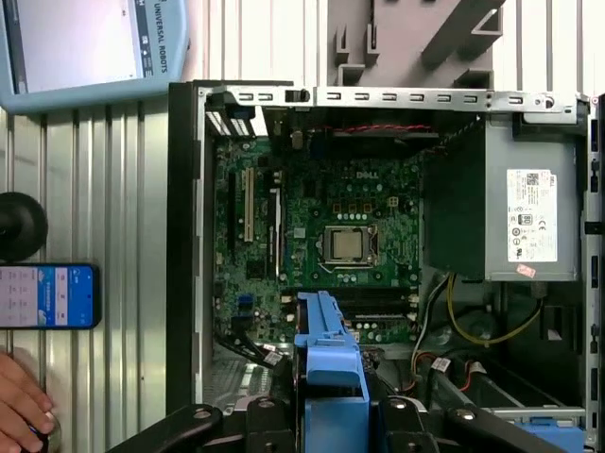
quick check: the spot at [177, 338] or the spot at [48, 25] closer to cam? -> The spot at [177, 338].
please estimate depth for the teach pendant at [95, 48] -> Around 43 centimetres.
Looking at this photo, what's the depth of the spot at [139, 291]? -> Around 46 centimetres.
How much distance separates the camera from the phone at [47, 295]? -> Around 44 centimetres.
